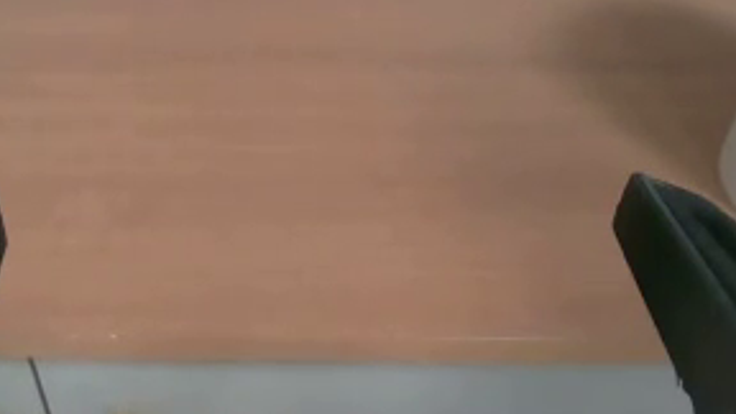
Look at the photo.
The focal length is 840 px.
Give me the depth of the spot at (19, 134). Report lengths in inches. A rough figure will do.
About 19in.
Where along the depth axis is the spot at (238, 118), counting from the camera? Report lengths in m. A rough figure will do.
About 0.50m from the camera.
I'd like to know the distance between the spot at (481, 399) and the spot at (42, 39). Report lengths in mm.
Roughly 382mm.
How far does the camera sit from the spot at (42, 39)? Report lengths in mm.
Depth: 560mm.
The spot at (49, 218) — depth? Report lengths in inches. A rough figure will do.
17in from the camera.
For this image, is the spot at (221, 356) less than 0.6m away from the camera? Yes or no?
yes
